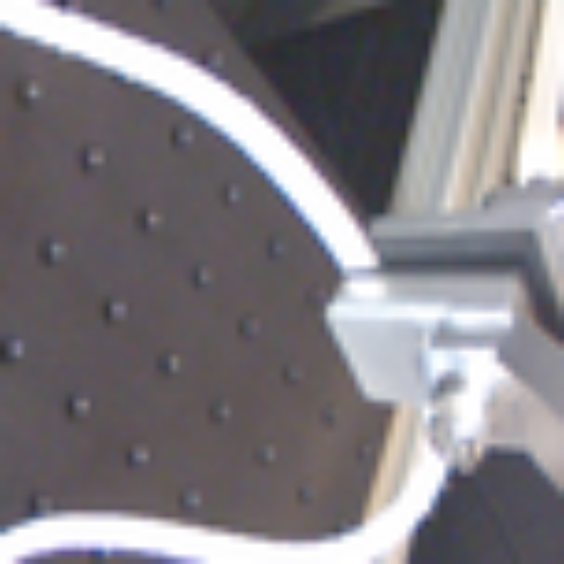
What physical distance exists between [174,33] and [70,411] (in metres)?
0.103

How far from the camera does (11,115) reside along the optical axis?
0.221 meters

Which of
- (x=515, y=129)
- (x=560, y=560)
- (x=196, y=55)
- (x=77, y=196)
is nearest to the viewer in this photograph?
(x=77, y=196)

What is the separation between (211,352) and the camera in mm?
273

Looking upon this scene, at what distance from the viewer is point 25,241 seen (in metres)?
0.225

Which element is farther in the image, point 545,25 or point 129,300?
point 545,25

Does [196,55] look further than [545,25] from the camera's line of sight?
No

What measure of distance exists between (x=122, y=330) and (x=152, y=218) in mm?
30

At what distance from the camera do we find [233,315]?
11.03 inches

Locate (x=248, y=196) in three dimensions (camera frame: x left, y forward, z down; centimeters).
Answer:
(1.2, 28.6, -2.3)

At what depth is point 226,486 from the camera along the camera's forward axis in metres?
0.277

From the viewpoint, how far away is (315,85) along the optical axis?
0.895 metres

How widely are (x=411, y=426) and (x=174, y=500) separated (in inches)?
4.96

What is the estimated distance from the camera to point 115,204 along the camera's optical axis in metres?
0.247

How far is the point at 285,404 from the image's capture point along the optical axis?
0.298m

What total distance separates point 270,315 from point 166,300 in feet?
0.155

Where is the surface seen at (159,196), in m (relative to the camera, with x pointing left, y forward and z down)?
(0.041, 0.259, -0.021)

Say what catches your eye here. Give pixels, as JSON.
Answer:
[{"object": "cable", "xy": [189, 77]}]
